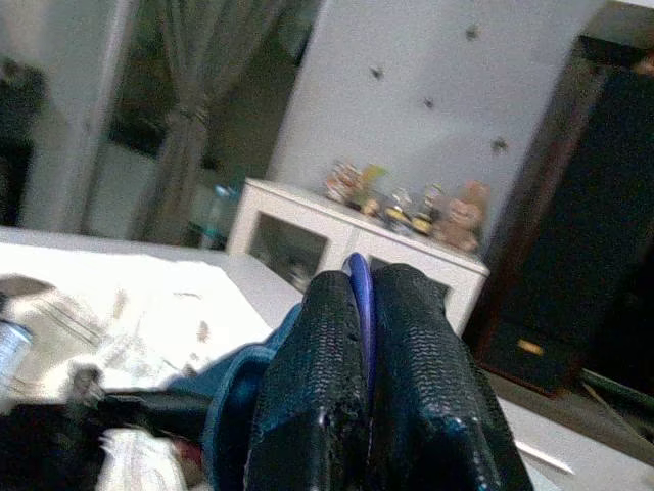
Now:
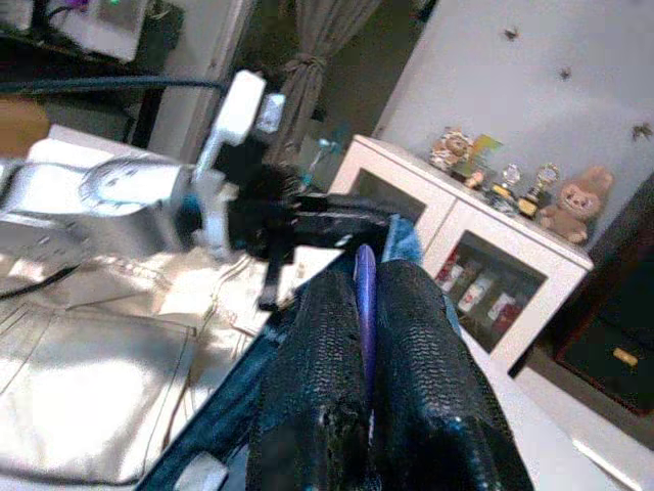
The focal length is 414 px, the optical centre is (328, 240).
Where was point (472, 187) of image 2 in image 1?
[369, 214]
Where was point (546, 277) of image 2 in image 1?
[448, 287]
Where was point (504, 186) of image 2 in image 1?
[397, 209]
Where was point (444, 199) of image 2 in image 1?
[344, 230]
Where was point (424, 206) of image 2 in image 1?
[327, 239]
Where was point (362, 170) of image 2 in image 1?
[261, 213]
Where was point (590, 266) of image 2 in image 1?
[483, 270]
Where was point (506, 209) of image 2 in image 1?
[402, 230]
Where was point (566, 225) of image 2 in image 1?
[458, 236]
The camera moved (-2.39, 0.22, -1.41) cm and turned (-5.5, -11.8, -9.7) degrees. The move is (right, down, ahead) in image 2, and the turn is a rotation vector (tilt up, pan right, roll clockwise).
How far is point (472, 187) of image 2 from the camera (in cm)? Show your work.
Same point in image 1: (369, 214)
Lens distortion: small
With the camera's turn undone = (369, 214) rotated by (5.5, 11.8, 9.7) degrees = (466, 187)
Disparity in x = 466 - 472 = -6 px, too small to triangulate
Depth ~ 131.6 cm
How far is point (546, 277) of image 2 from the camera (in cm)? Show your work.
Same point in image 1: (448, 287)
Lens distortion: small
With the camera's turn undone = (448, 287) rotated by (5.5, 11.8, 9.7) degrees = (538, 278)
Disparity in x = 538 - 546 = -8 px, too small to triangulate
Depth ~ 104.0 cm
